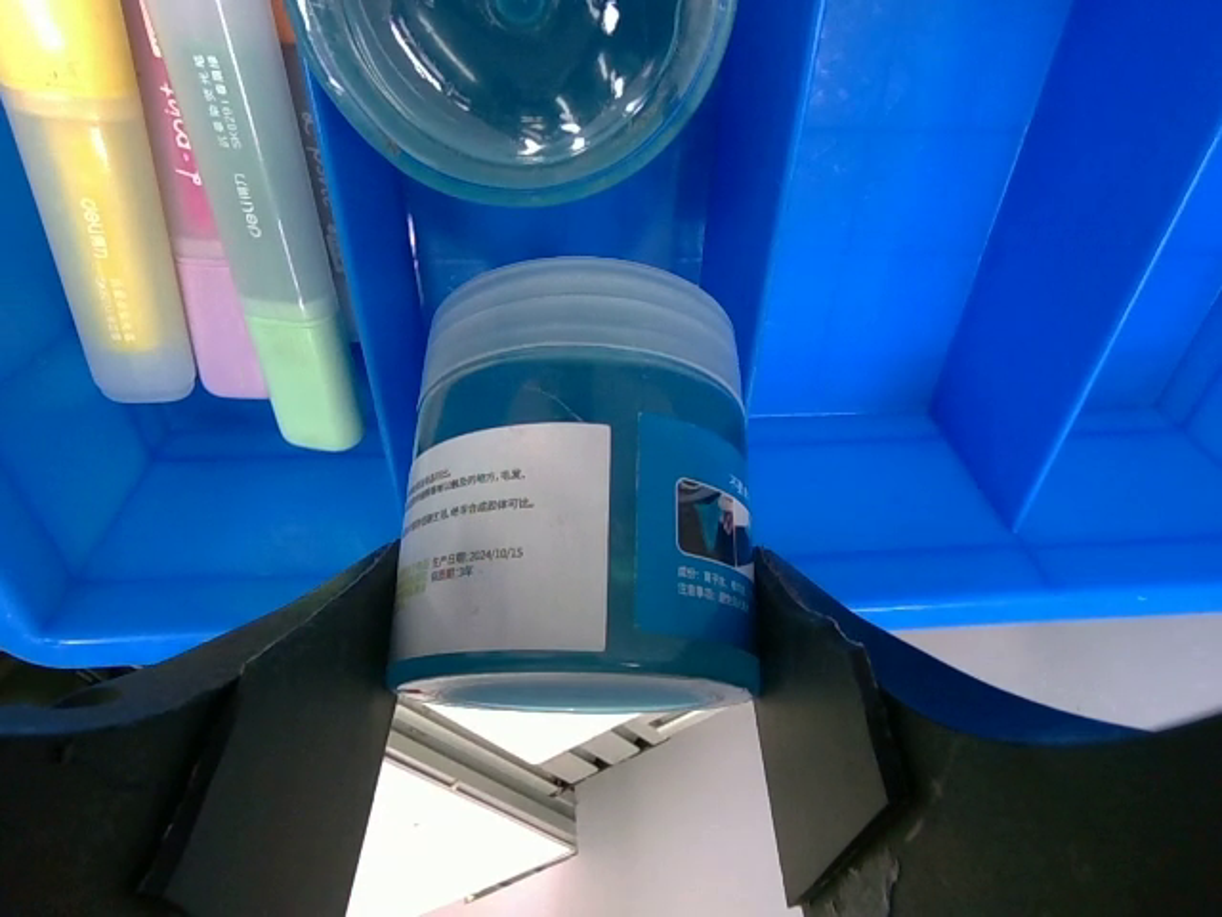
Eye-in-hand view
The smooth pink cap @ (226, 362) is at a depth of 19 centimetres.
